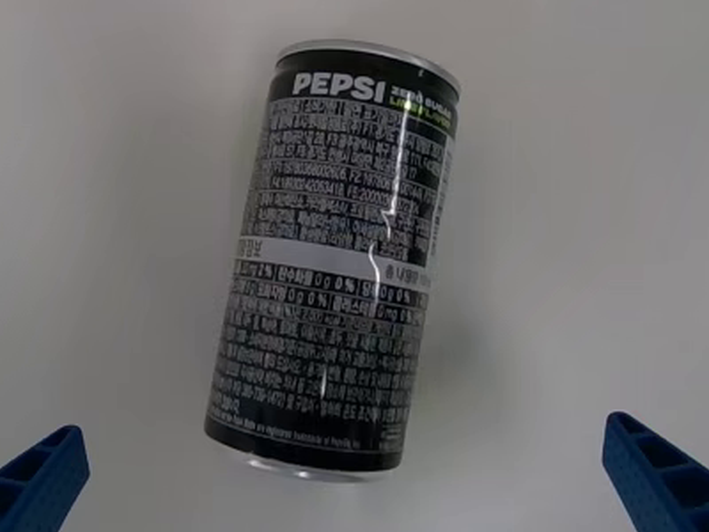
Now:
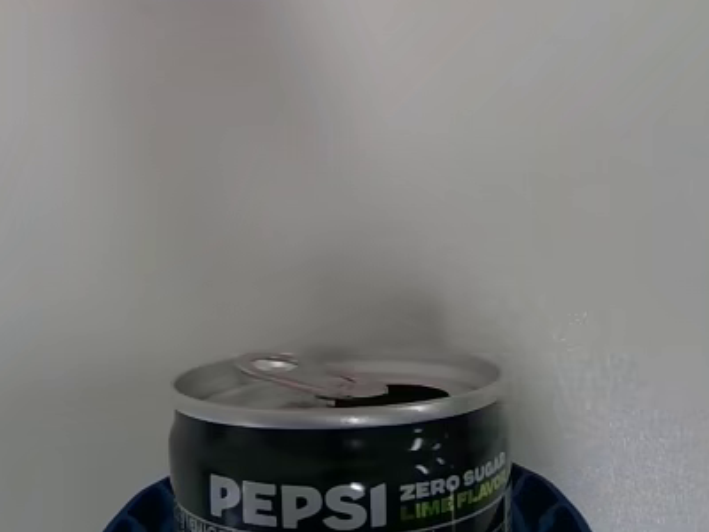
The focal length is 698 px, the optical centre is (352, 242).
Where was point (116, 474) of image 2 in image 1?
[179, 164]
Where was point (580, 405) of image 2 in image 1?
[485, 116]
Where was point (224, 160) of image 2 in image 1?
out of view
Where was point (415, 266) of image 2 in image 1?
[379, 33]
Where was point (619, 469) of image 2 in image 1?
[509, 155]
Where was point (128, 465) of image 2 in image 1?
[188, 158]
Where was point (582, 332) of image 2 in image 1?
[486, 73]
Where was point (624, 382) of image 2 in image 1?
[513, 102]
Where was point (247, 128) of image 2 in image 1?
out of view
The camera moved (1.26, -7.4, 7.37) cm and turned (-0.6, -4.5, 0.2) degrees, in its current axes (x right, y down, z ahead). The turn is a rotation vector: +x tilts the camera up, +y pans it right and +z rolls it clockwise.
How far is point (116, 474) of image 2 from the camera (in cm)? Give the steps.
Same point in image 1: (179, 164)
Lens distortion: small
Without the rotation = (179, 164) rotated by (0.6, 4.5, -0.2) degrees = (236, 158)
Disparity in y = 158 - 474 = -316 px
Pixels from centre = 158 - 242 = -84 px
Depth = (focal length * move down - pixels from centre * move ahead) / disparity = (698 * (-7.4) - (-84) * 7.37) / (-316) = (-5165.2 - (-619.08)) / (-316) = -4546.12 / (-316) = 14.4 cm
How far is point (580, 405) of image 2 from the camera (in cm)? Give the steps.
Same point in image 1: (485, 116)
Lens distortion: small
Without the rotation = (485, 116) rotated by (0.6, 4.5, -0.2) degrees = (543, 105)
Disparity in y = 105 - 405 = -300 px
Pixels from centre = 105 - 242 = -137 px
Depth = (focal length * move down - pixels from centre * move ahead) / disparity = (698 * (-7.4) - (-137) * 7.37) / (-300) = (-5165.2 - (-1009.69)) / (-300) = -4155.51 / (-300) = 13.9 cm
